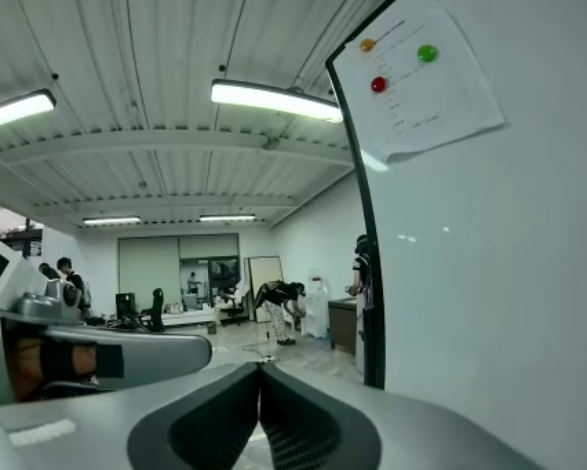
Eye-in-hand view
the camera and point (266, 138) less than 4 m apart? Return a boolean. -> true
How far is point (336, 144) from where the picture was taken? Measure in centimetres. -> around 280.9 cm
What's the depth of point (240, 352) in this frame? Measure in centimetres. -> around 301.4 cm
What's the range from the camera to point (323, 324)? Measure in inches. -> around 145.6 in
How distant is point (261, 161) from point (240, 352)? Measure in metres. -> around 3.026 m
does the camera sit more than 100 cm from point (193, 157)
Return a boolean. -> true
